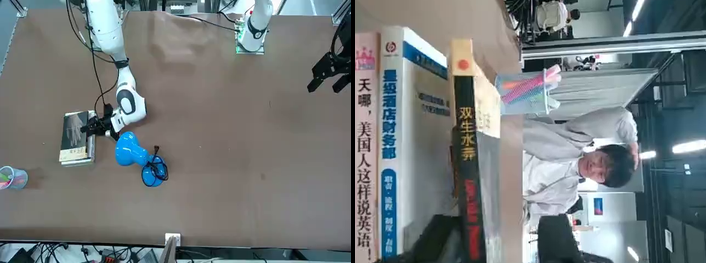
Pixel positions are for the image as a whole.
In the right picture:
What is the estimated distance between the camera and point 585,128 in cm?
130.9

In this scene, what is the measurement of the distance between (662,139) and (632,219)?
5.708 feet

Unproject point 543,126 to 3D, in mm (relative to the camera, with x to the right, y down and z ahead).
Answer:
(63, -26, 1377)

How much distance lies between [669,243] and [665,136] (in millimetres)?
2132

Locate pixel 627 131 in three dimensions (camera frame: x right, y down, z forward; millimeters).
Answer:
(403, 2, 1217)

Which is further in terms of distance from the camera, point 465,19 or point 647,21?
point 647,21

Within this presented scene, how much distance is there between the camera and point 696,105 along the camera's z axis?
4578 mm

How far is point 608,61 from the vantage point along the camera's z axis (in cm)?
547.5

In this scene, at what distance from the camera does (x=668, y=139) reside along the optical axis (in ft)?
18.256

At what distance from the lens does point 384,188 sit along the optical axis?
0.502ft

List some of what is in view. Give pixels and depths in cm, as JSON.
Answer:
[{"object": "blue strip", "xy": [389, 209], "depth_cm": 15.2}, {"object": "pink book", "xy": [364, 153], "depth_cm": 15.6}, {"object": "person", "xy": [578, 161], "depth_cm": 134.3}]

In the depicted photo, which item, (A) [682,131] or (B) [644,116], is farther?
(B) [644,116]

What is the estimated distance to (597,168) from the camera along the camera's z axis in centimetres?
126.1

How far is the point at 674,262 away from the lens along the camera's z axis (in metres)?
5.539

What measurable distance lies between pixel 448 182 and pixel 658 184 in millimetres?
6395

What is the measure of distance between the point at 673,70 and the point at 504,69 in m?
5.260

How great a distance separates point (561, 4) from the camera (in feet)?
15.092

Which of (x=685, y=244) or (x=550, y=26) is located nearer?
(x=550, y=26)
